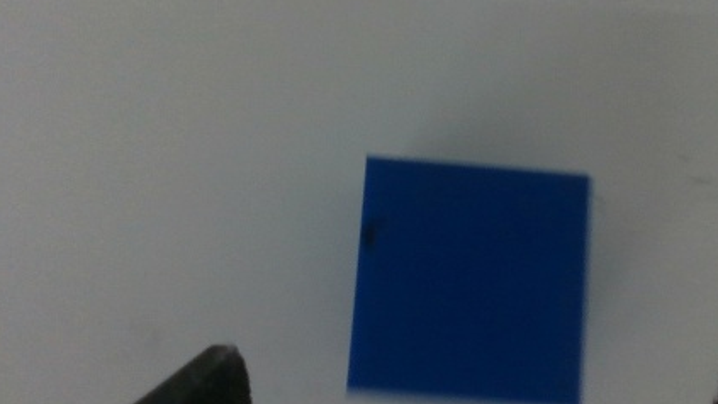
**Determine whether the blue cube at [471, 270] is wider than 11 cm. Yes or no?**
no

